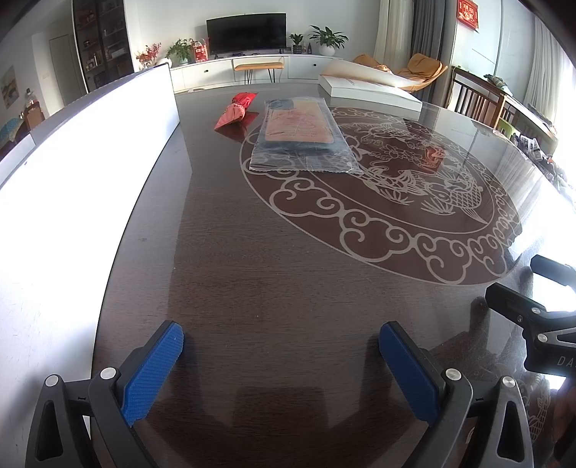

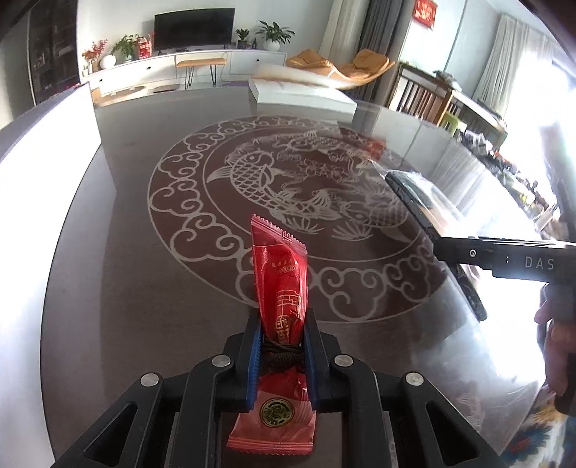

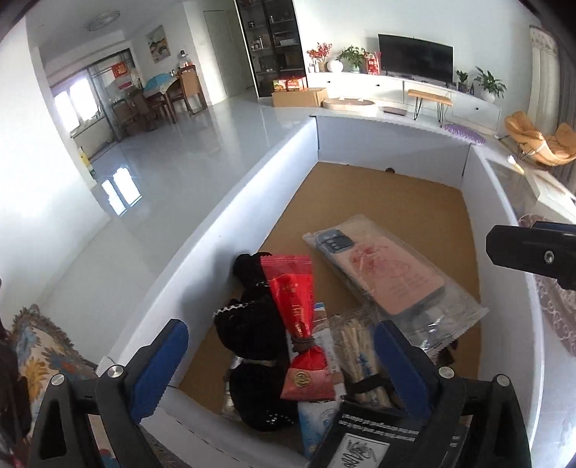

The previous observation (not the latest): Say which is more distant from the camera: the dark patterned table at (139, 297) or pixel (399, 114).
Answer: Pixel (399, 114), by depth.
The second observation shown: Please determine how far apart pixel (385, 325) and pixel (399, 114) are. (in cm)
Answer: About 65.7 centimetres, straight-line.
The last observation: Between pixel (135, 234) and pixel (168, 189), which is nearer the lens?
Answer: Looks like pixel (135, 234).
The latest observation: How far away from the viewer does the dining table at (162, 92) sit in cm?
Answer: Roughly 300.7 centimetres.
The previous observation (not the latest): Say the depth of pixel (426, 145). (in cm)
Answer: Roughly 45.8 centimetres.
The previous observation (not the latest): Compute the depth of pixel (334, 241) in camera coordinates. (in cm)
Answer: The camera is 20.3 centimetres from pixel (334, 241).
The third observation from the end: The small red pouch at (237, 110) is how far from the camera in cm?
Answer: I'd say 26.8 centimetres.
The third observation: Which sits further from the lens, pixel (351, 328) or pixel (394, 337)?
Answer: Pixel (351, 328), by depth.
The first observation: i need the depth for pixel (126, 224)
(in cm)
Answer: The camera is 16.8 centimetres from pixel (126, 224).
